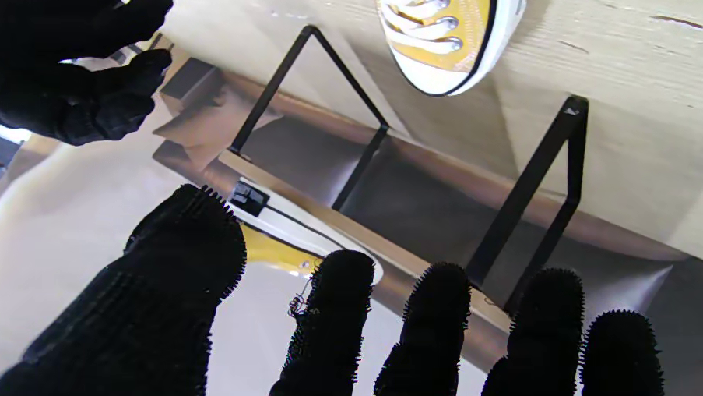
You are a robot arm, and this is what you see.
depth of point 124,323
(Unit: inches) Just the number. 2.5
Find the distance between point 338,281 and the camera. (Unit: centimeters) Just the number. 12.1
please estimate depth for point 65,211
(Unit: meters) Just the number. 0.789
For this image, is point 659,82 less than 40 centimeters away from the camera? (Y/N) Y
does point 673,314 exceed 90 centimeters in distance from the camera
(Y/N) N
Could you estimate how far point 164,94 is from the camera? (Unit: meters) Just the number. 0.841
